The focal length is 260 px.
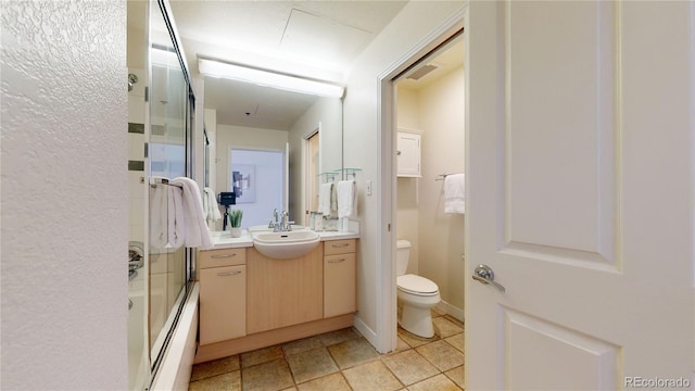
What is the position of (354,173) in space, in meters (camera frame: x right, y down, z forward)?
(0.06, -0.18, 2.13)

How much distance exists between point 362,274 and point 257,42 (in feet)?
6.30

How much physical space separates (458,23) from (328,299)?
6.25 feet

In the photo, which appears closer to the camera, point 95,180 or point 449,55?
point 95,180

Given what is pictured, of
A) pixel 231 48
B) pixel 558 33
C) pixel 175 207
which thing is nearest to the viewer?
pixel 558 33

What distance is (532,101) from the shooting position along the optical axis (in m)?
0.74

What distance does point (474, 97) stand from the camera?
904 mm

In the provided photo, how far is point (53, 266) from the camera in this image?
279 millimetres

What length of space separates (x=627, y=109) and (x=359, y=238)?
166 cm

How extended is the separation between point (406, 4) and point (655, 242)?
1.64 m

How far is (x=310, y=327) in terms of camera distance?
1.97 m

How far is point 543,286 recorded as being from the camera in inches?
28.1

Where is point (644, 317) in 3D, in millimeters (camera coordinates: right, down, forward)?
(650, 268, 562)

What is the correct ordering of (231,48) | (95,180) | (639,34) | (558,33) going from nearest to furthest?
(95,180) → (639,34) → (558,33) → (231,48)

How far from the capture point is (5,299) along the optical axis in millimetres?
220

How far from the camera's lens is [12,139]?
9.1 inches

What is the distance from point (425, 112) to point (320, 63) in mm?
1137

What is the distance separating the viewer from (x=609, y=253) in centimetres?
61

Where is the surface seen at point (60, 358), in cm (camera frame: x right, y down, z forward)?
(-32, 18, 28)

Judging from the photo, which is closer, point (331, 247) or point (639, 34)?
point (639, 34)

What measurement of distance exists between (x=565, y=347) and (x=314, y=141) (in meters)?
2.13

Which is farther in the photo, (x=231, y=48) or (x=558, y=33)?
(x=231, y=48)

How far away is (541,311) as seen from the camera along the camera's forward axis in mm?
718
